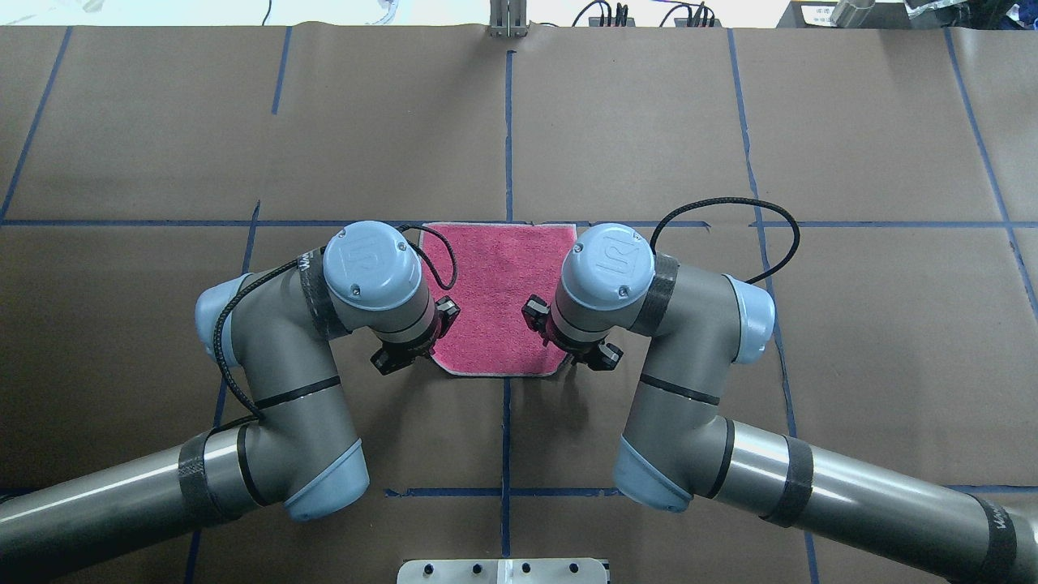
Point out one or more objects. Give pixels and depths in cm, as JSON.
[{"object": "aluminium frame post", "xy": [508, 18], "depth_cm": 99.1}]
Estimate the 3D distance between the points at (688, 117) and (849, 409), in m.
0.527
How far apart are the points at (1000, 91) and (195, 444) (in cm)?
131.8
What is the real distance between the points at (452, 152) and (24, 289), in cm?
67.7
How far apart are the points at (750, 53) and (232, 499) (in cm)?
104.3
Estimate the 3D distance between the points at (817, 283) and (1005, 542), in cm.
46.0
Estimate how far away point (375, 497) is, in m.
0.755
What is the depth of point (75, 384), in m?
0.796
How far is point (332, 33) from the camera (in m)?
1.024
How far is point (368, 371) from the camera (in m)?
0.811
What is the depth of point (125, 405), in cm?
79.1
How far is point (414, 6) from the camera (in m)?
1.198
